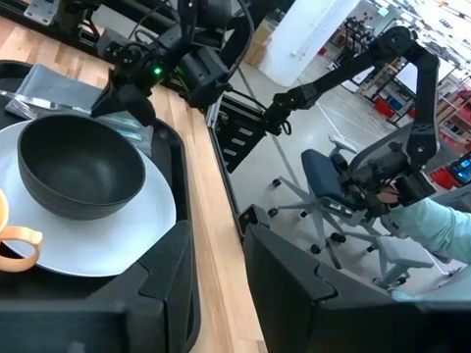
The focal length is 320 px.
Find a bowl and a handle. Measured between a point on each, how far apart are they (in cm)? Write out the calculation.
Bowl: pixel (81, 165), depth ≈ 44.3 cm
Handle: pixel (14, 233), depth ≈ 28.4 cm
Gap across the image ≈ 6.9 cm
Depth gap = 44.3 − 28.4 = 15.9 cm
Straight-line distance = √(gap across the image² + depth gap²) = √(6.9² + 15.9²) = 17.3 cm
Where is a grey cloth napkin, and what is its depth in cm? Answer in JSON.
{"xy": [46, 84], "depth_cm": 54.0}
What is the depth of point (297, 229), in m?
2.350
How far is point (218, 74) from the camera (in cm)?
46.0
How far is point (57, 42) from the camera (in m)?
0.702
